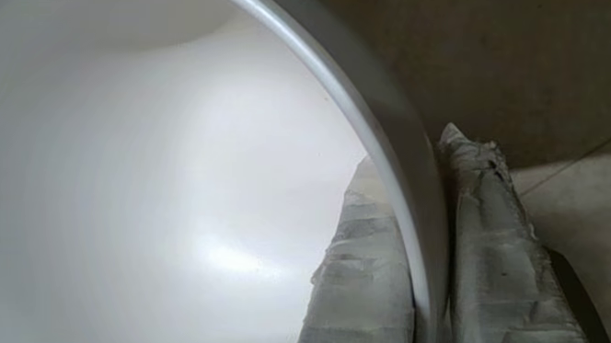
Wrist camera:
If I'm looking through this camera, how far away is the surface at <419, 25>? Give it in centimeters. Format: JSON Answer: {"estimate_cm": 65}
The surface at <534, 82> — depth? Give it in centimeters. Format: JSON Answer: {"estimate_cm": 61}
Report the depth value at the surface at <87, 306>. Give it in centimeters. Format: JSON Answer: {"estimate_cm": 21}
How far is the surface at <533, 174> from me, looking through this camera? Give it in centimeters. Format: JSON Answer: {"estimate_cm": 63}
